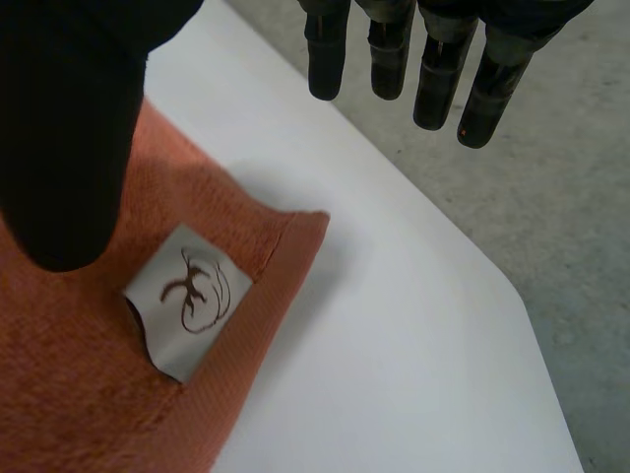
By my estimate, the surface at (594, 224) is 51.7 centimeters from the camera.
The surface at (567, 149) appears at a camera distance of 49.5 centimeters.
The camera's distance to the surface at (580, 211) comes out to 51.8 centimeters.
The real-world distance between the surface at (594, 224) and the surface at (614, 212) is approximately 2.7 centimeters.
